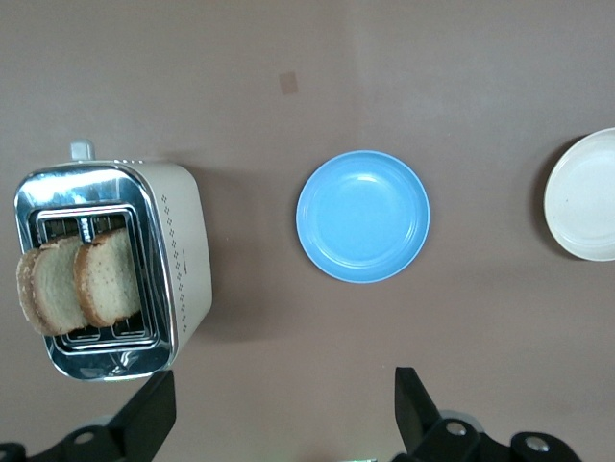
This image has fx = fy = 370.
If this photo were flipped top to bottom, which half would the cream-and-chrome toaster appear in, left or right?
left
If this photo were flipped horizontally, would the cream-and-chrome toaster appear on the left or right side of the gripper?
right
